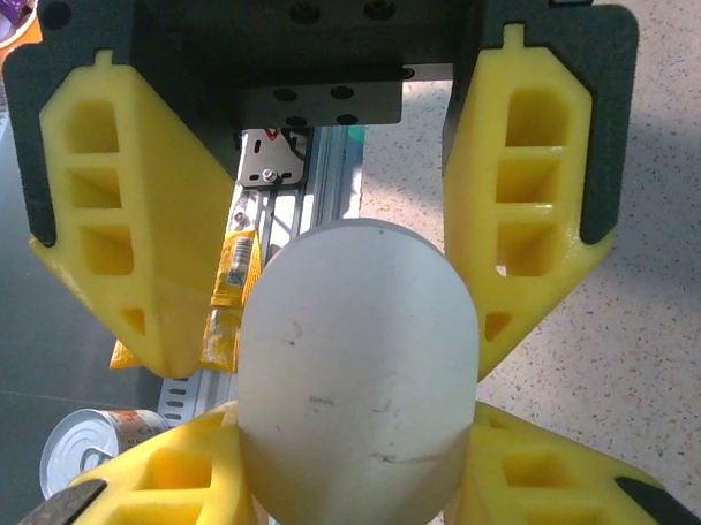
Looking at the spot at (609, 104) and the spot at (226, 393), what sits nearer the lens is the spot at (609, 104).
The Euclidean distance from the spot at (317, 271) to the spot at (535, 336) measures 310 millimeters.
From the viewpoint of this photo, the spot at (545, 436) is 72 millimeters away.
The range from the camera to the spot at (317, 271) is 70 millimeters.
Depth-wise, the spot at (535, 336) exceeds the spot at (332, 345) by 268 millimeters.
